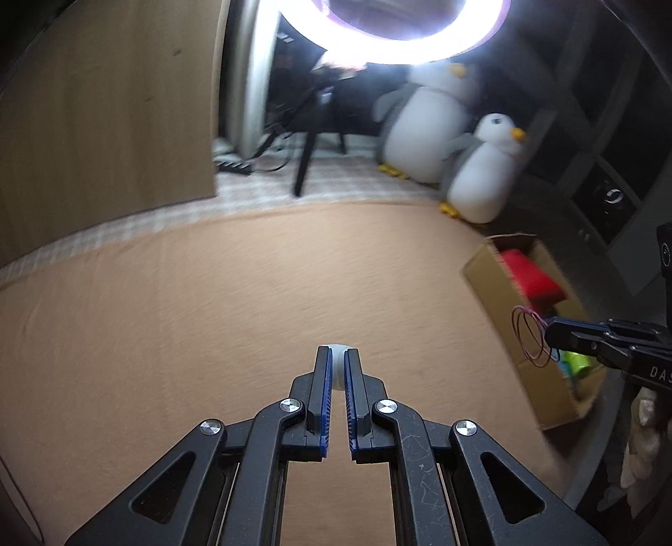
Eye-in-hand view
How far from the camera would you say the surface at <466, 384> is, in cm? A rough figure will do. Approximately 23 cm
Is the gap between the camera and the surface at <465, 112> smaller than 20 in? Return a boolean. True
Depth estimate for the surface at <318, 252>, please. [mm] Approximately 289 mm
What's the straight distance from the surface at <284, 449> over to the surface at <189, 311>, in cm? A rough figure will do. Approximately 19 cm
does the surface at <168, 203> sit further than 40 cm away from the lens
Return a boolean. False
